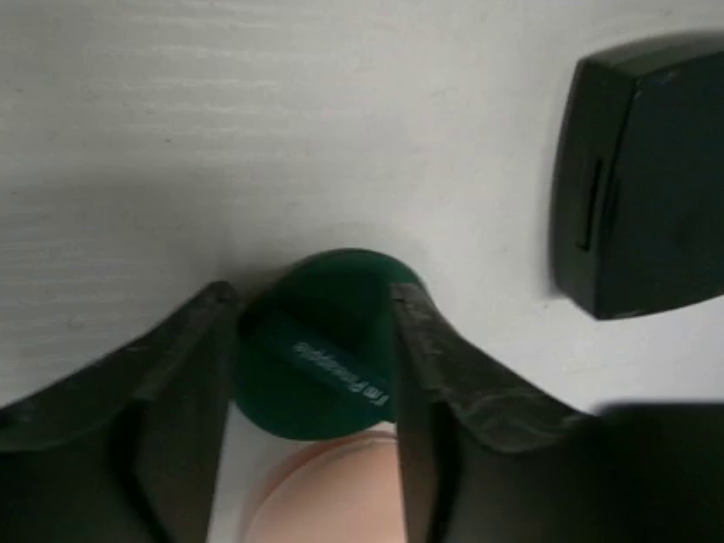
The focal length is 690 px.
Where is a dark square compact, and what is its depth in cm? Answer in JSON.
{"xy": [696, 174], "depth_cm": 15.8}
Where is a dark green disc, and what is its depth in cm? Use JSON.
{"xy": [322, 350], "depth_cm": 15.7}
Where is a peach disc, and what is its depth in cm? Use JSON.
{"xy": [318, 538], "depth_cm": 18.3}
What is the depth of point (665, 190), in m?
0.16
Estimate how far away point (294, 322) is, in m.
0.15
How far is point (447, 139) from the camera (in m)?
0.15
